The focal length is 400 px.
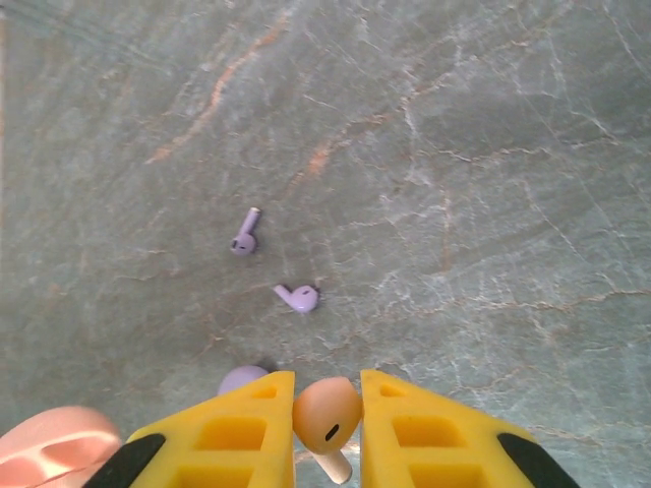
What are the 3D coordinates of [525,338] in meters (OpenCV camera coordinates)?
(0.088, 0.044, 0.177)

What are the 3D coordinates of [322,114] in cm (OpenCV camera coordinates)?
(-0.4, -7.7, 24.3)

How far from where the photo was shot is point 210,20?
12.05 inches

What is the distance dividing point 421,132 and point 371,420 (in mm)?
169

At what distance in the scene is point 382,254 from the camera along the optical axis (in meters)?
0.217

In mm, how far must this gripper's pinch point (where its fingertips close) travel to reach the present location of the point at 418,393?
24

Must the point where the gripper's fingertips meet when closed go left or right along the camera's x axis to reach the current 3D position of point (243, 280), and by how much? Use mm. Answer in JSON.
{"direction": "left", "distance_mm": 60}

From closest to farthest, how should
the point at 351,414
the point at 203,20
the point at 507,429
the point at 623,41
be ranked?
the point at 507,429
the point at 351,414
the point at 623,41
the point at 203,20

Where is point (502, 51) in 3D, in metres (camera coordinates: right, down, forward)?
(0.082, -0.089, 0.185)

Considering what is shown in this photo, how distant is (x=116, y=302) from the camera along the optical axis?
0.369m

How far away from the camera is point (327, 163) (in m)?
0.240

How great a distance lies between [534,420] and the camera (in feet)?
0.569

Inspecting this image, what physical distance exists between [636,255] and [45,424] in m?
0.223

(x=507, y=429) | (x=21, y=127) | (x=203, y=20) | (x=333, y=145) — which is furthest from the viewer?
(x=21, y=127)

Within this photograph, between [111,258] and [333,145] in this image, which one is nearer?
[333,145]

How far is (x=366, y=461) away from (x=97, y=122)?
0.442 meters

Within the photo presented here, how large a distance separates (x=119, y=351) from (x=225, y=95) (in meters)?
0.251

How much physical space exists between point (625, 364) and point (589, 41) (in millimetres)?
134

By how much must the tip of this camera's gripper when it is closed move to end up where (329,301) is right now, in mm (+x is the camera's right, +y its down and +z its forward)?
(-1, 1, 143)

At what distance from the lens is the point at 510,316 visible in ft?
0.592

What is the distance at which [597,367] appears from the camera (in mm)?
161

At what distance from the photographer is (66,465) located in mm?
125

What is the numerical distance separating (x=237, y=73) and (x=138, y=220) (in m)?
0.160

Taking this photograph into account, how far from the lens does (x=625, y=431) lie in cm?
15.6

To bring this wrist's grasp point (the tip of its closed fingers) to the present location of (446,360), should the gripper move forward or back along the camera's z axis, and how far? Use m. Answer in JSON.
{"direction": "forward", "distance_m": 0.103}

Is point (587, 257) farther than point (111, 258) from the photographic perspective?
No

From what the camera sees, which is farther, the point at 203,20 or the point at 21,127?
the point at 21,127
